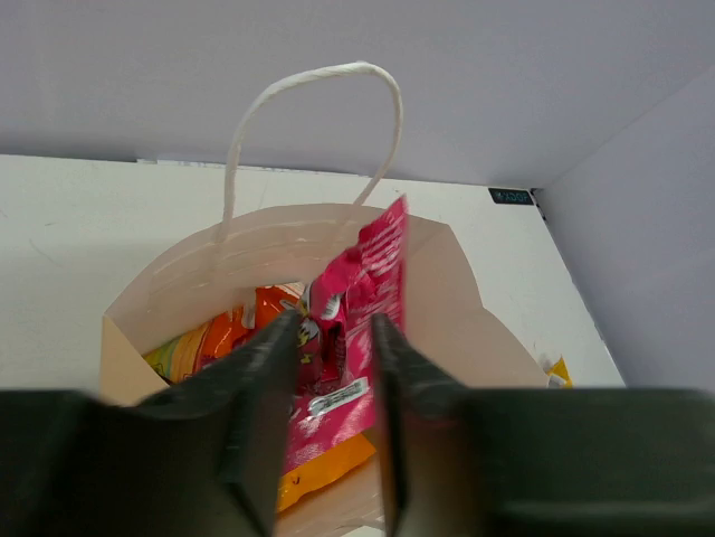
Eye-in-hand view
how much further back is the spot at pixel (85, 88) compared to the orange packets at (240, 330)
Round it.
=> Roughly 13 centimeters
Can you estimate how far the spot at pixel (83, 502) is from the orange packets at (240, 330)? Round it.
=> Roughly 25 centimeters
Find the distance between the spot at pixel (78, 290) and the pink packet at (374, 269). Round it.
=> Roughly 37 centimeters
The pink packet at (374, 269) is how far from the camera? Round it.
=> Roughly 15 centimeters
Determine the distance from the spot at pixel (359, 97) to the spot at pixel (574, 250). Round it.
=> Roughly 53 centimeters
